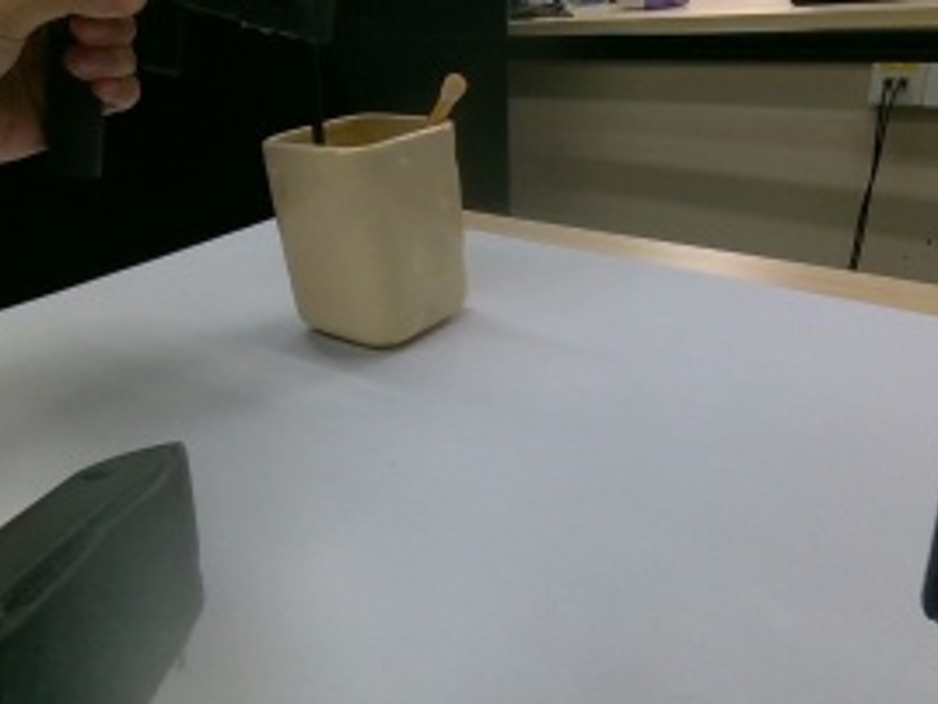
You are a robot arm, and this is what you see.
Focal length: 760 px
Input: Compute the depth of the cup in camera coordinates. (in centimeters)
Output: 37.5
Input: Does the cup fit in 6 centimetres of space side to side? (yes/no)
Output: no
